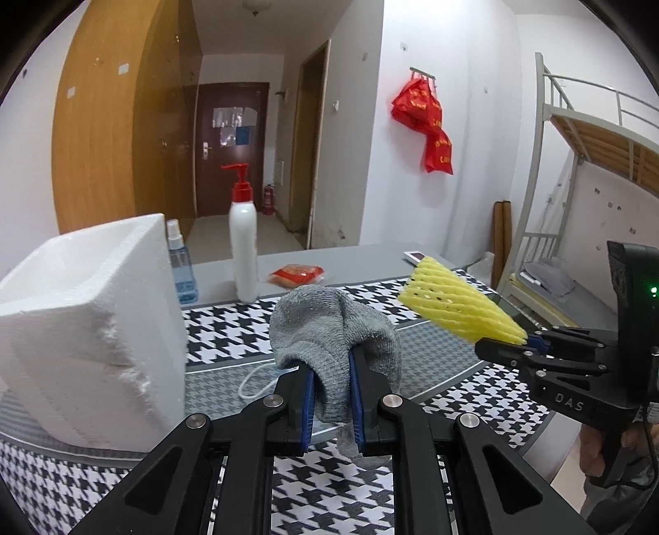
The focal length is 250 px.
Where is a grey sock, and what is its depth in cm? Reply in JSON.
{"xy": [335, 329], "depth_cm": 10.9}
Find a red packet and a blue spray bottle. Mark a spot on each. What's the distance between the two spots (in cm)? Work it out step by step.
Red packet: at (295, 275), depth ≈ 40.9 cm
Blue spray bottle: at (181, 268), depth ≈ 32.9 cm
Gap in the image plane ≈ 16.5 cm
Depth gap = 40.9 − 32.9 = 8.0 cm
Total distance = √(gap in the image plane² + depth gap²) = √(16.5² + 8.0²) = 18.3 cm
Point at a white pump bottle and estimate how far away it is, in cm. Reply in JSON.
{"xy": [244, 247], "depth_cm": 32.4}
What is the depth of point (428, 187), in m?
1.477
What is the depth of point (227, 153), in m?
3.058
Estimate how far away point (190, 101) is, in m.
2.075
